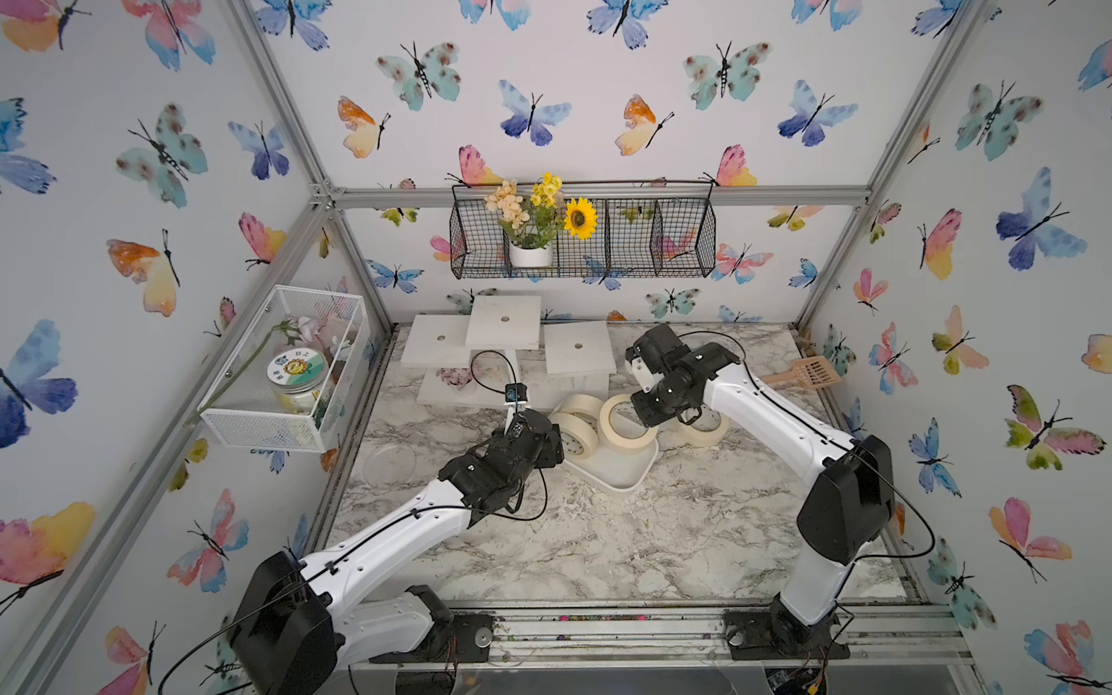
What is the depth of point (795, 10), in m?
0.727
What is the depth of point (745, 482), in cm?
94.1
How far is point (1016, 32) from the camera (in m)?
0.718
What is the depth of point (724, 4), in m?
0.724
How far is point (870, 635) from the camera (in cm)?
76.6
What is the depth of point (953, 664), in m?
0.727
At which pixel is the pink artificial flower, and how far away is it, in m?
(457, 376), 0.988 m
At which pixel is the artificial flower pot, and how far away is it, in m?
(531, 234), 0.944 m
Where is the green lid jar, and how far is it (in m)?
(296, 375), 0.656 m
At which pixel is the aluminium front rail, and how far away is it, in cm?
(909, 635), 76.6 cm
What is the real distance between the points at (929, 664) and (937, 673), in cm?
2.1
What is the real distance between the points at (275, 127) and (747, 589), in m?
1.229
